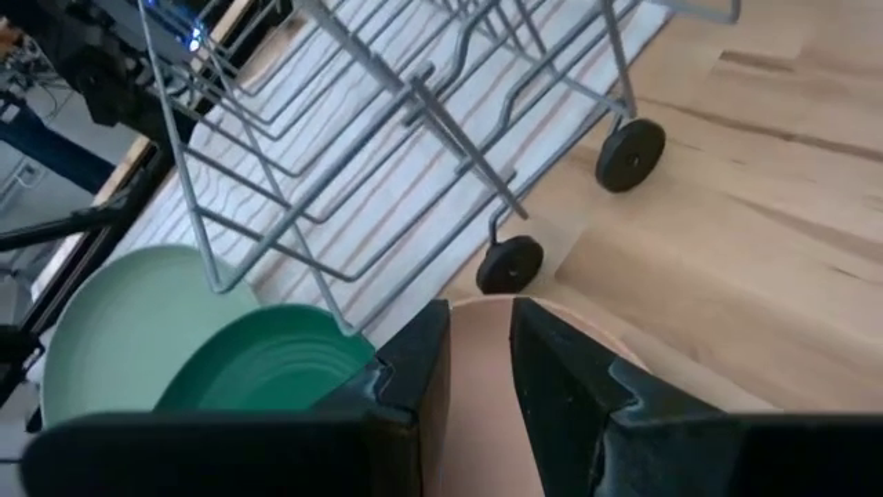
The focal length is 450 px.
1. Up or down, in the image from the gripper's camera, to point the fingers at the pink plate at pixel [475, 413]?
It's down.
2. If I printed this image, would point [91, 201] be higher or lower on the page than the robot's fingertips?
Point [91, 201] is higher in the image.
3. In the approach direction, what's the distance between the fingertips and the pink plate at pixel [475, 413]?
12.5 cm more.
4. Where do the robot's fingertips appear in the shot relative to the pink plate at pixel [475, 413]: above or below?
In the shot, the robot's fingertips are above the pink plate at pixel [475, 413].
